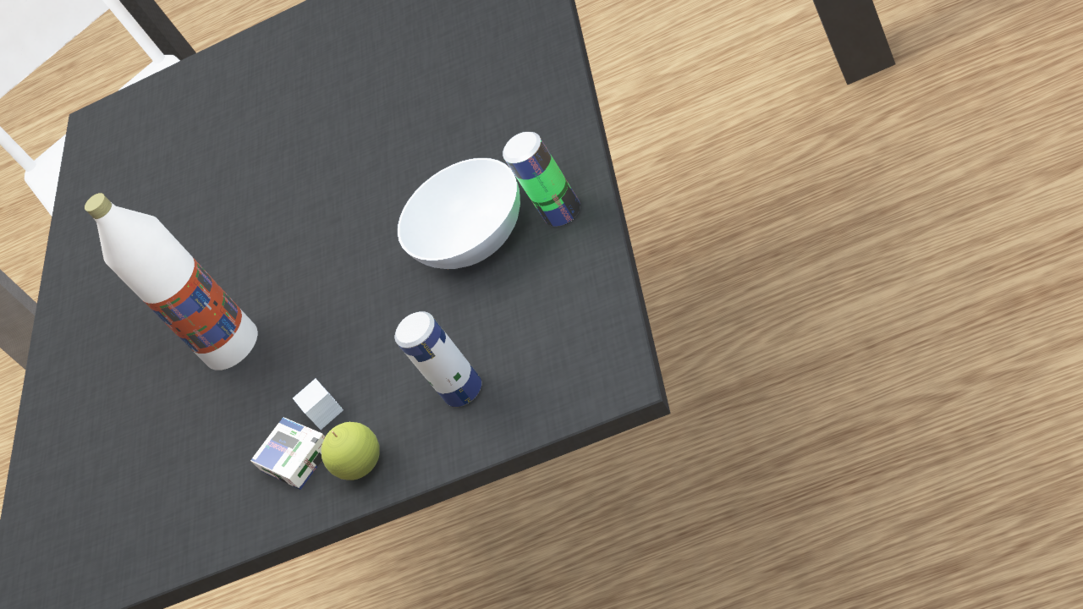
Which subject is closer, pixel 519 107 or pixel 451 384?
pixel 451 384

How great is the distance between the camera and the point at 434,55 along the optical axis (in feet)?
7.713

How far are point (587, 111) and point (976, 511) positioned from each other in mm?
905

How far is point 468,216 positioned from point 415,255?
0.419 feet

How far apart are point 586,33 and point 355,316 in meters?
1.730

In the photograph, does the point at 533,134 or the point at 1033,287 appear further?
the point at 1033,287

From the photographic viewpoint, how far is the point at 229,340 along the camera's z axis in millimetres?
2062

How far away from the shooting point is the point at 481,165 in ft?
6.697

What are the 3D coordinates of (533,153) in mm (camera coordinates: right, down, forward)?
(-10, -190, 1882)

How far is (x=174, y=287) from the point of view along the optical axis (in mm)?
1977

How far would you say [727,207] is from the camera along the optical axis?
9.928ft

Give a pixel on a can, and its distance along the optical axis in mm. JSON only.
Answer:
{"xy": [438, 359], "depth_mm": 1780}

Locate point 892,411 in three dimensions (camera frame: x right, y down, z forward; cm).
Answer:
(59.8, 18.2, 255.3)

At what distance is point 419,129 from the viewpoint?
2.245m

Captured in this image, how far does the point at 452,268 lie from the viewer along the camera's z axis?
77.61 inches

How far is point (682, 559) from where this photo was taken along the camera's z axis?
2.550 metres

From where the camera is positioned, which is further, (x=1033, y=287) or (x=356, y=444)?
(x=1033, y=287)

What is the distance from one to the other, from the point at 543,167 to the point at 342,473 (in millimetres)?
458
